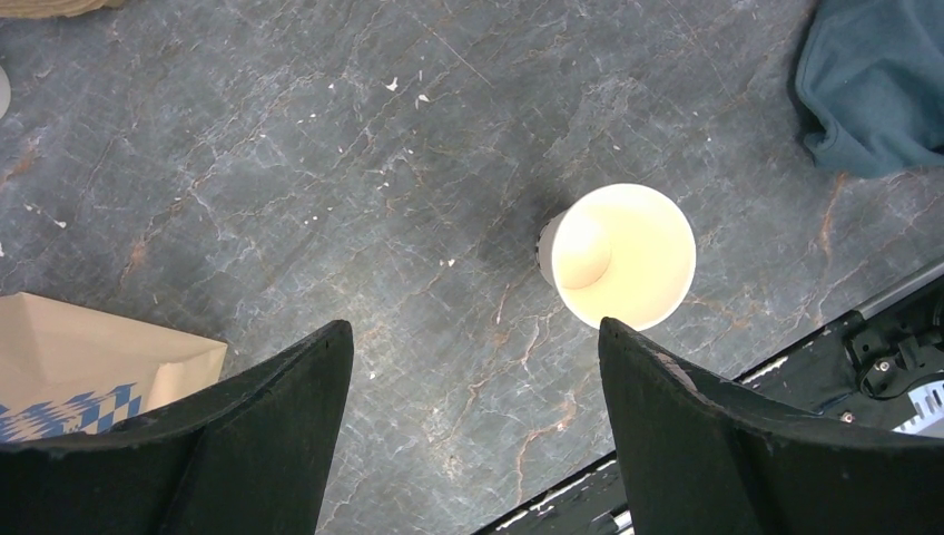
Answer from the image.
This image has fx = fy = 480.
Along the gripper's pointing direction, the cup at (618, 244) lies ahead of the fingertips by 17cm.
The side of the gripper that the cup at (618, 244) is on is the right.
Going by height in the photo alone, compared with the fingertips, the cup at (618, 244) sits higher.
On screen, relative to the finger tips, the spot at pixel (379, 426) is lower.
